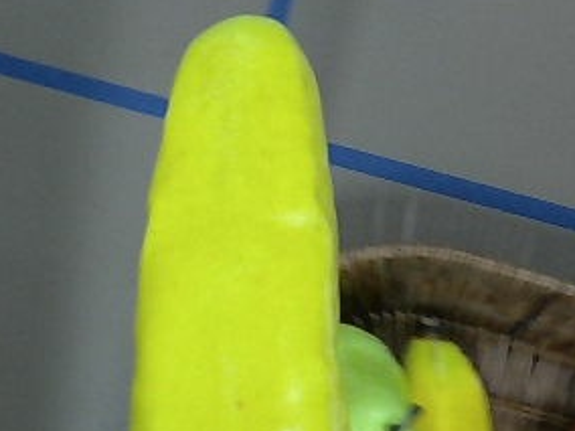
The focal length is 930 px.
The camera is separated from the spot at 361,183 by 46.0 centimetres.
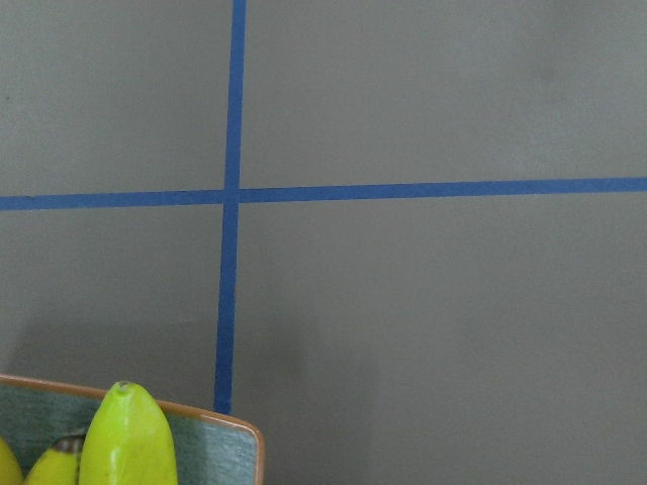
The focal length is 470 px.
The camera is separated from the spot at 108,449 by 18.9 centimetres.
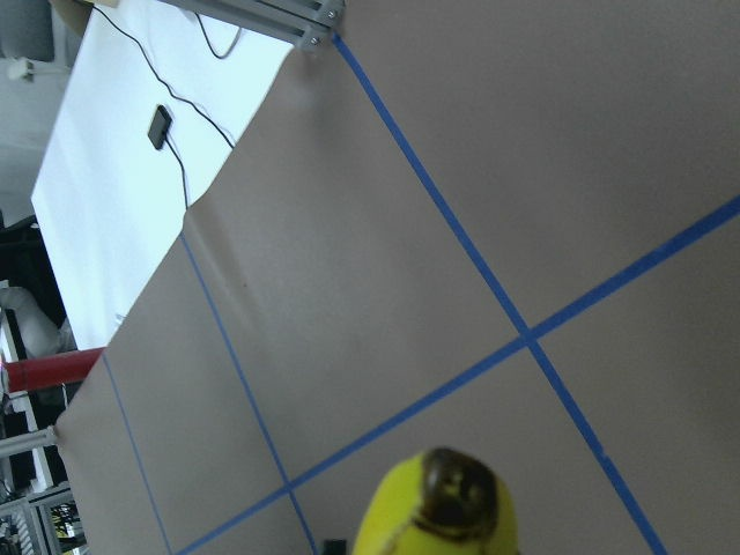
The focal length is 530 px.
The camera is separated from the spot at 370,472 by 58.2 centimetres.
